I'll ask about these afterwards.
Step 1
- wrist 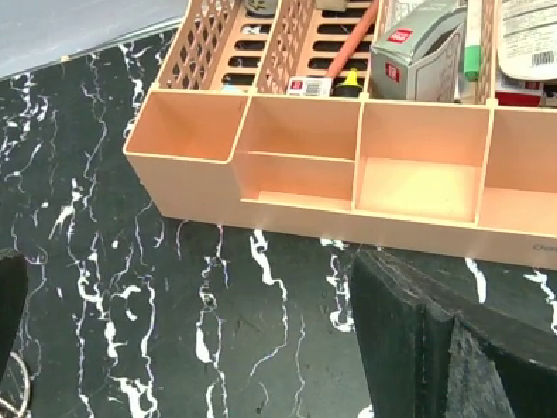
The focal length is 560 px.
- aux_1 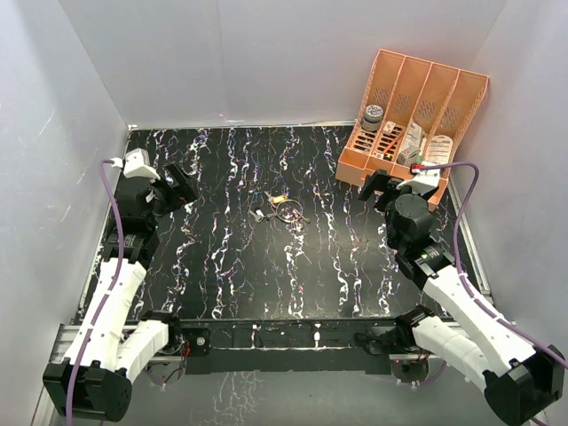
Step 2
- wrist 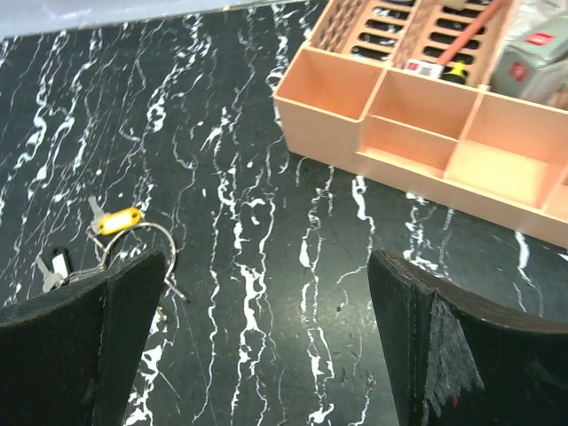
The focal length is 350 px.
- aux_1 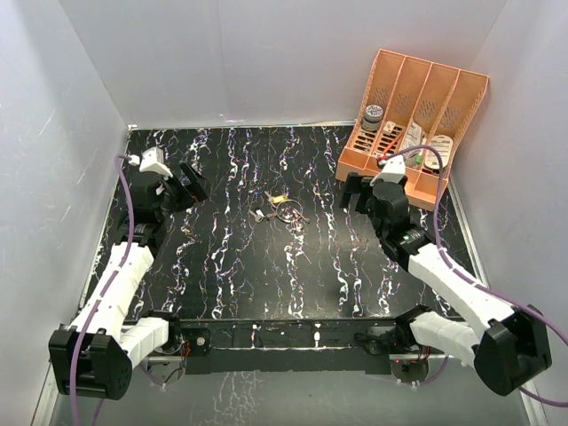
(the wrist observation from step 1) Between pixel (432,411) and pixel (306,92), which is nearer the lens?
Pixel (432,411).
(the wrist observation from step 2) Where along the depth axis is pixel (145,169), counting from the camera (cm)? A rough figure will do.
The camera is 41 centimeters from pixel (145,169).
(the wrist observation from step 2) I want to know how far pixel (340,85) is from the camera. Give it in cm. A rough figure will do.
Estimated at 34 centimeters.
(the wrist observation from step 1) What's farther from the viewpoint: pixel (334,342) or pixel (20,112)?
Pixel (20,112), it's more distant.
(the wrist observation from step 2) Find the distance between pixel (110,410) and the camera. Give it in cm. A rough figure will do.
It's about 10 centimeters away.
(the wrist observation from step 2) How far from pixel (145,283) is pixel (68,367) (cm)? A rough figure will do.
Just about 5 centimeters.
